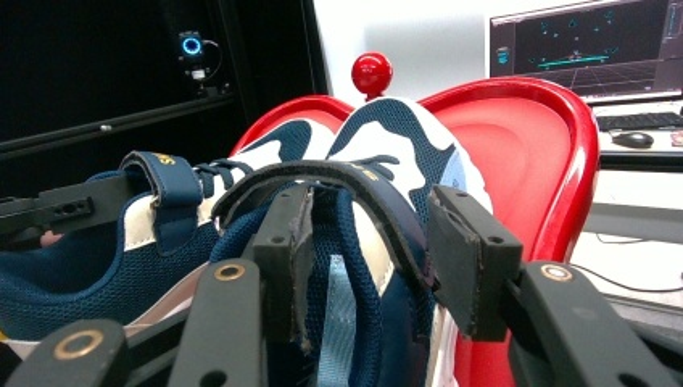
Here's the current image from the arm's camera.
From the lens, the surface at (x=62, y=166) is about 93.6 cm away.
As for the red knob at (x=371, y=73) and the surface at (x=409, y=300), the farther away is the red knob at (x=371, y=73).
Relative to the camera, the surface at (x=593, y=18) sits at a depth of 119.6 cm.
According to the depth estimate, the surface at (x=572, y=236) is 16.6 cm from the camera.
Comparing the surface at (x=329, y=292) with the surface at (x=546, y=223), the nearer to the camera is the surface at (x=329, y=292).
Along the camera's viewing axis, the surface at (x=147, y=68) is 112.2 cm out.
